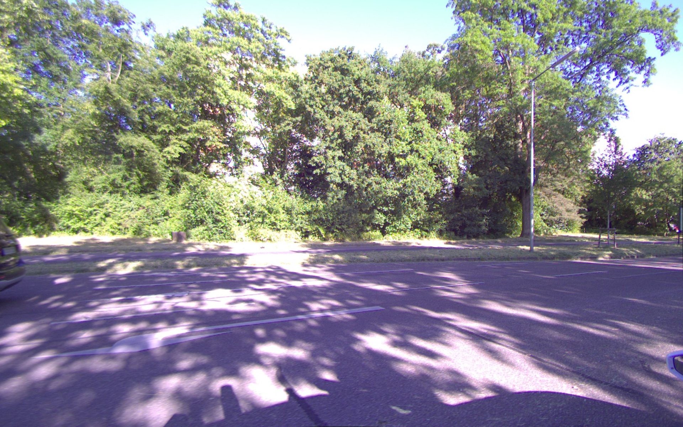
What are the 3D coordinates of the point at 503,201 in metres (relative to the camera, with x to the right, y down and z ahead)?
(15.38, -1.39, 33.89)

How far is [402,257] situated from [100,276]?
33.7 ft

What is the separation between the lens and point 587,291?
747 centimetres

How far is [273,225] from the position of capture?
20.9 metres

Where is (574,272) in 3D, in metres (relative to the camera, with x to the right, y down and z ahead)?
(6.91, 1.64, 10.52)

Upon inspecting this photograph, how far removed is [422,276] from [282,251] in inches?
263

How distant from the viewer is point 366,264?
1231 centimetres

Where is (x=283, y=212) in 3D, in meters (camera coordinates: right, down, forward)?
(-3.79, -0.23, 21.83)

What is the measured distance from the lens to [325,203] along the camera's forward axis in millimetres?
21251

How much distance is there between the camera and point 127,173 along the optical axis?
23.1 meters

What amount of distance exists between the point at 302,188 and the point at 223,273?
19.4m

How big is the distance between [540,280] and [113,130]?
24737 millimetres

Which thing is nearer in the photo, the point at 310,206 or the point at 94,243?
the point at 94,243

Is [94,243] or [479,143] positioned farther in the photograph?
[479,143]

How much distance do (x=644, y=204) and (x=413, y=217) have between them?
123 feet

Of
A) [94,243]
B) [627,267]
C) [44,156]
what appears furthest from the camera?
[44,156]

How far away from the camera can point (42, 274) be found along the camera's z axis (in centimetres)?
617

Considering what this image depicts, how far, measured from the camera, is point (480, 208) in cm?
2604

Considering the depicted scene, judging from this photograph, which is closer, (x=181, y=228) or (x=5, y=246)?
(x=5, y=246)

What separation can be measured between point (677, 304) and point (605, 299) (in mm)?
1061

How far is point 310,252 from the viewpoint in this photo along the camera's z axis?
46.5ft

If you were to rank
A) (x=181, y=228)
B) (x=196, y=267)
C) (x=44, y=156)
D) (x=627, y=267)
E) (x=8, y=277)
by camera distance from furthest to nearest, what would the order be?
(x=44, y=156), (x=181, y=228), (x=627, y=267), (x=196, y=267), (x=8, y=277)

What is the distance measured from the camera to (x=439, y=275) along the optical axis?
9.88 meters
